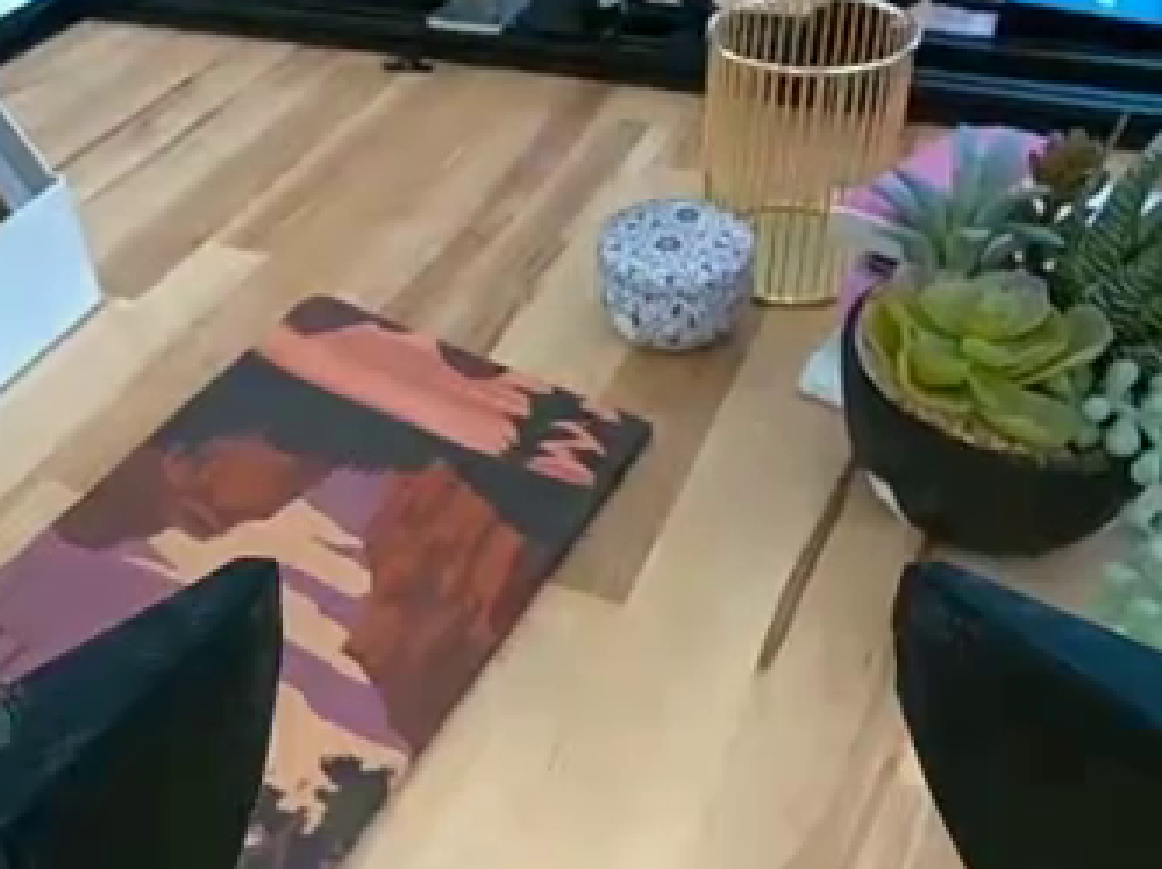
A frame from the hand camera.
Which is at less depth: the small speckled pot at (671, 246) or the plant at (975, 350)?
plant
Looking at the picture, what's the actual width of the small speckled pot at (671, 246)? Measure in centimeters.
5.9
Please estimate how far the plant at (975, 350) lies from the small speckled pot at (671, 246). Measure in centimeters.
15.3
